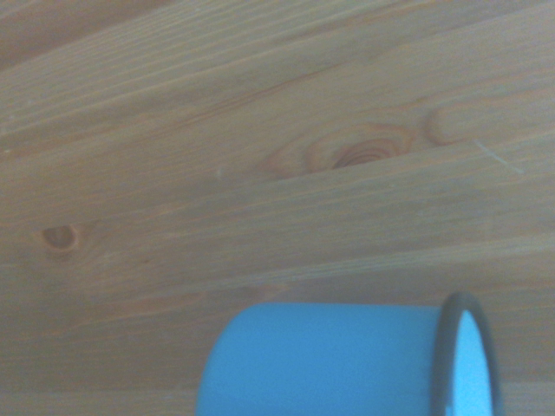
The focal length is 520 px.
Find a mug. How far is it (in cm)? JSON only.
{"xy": [329, 359], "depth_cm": 15.4}
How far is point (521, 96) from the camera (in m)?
0.21
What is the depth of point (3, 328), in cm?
31.0
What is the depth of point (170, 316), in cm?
26.3
